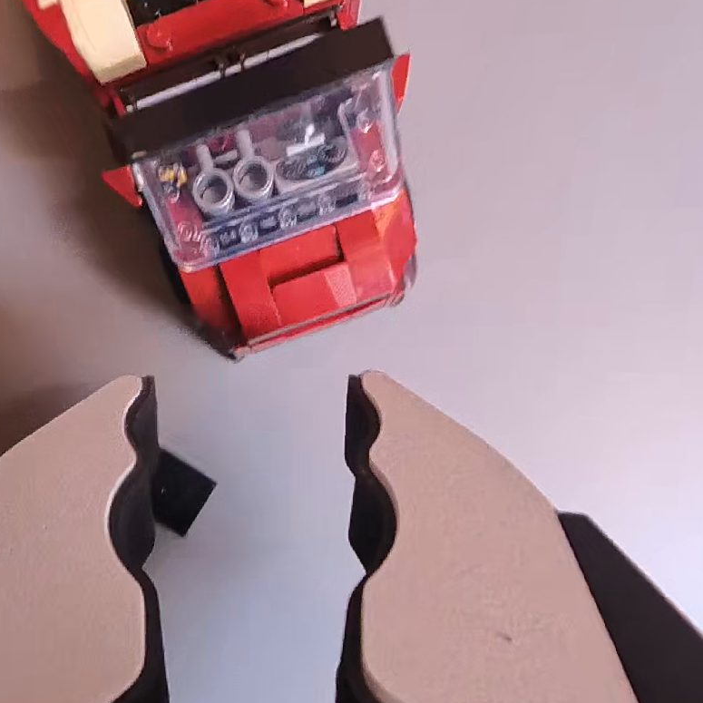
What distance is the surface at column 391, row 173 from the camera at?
approx. 14.6 centimeters
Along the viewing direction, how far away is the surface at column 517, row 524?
approx. 9.4 centimeters
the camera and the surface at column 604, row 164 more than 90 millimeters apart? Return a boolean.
true
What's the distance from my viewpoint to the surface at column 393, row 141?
approx. 14.3 centimeters
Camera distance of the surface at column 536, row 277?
approx. 19.0 centimeters
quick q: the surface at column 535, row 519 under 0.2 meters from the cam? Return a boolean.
true
